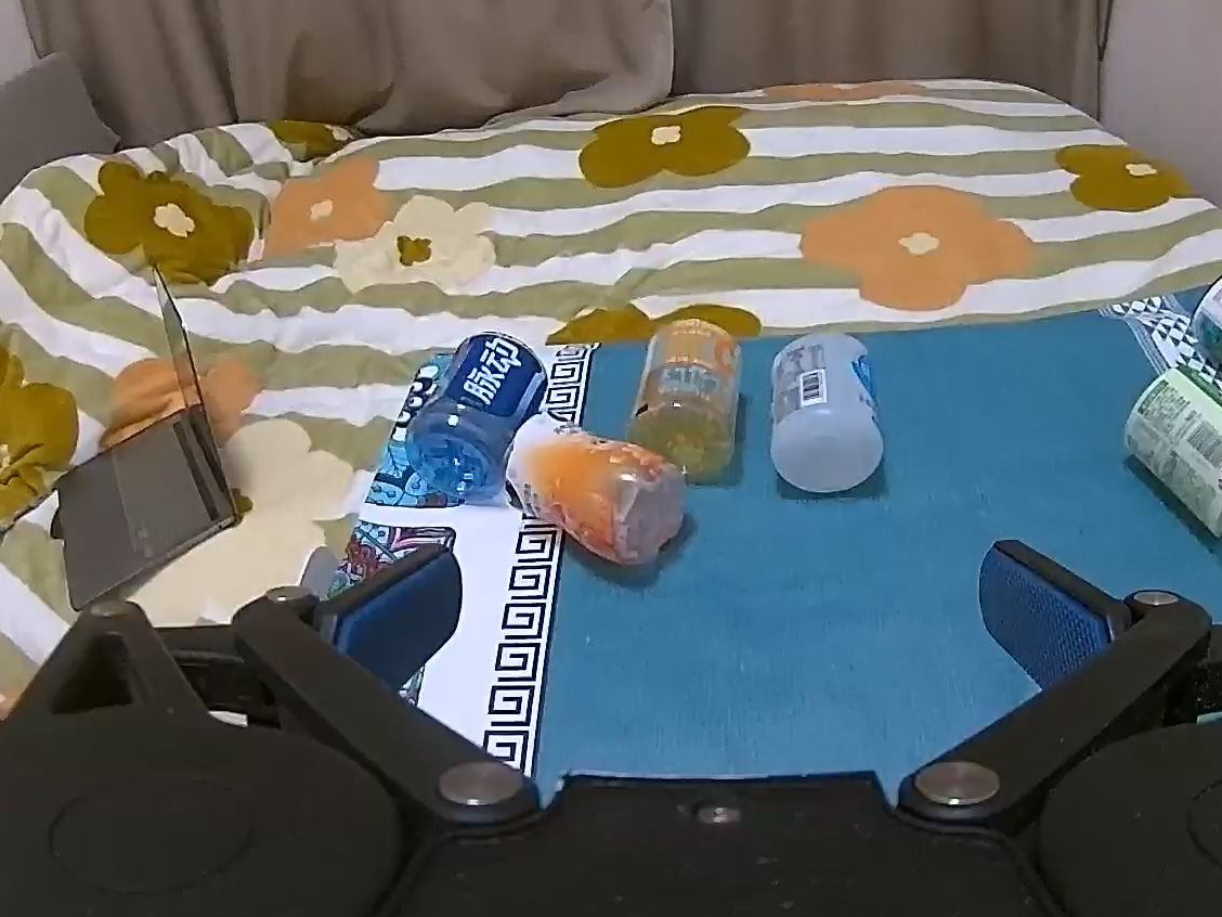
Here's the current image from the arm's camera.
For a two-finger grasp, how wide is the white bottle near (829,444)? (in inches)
2.2 inches
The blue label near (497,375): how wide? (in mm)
54 millimeters
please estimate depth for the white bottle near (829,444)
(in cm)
41.3 centimeters
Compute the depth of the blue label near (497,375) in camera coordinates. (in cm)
45.3 centimeters
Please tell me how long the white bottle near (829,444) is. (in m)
0.088 meters
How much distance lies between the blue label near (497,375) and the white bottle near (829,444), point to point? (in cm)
19.1 centimeters
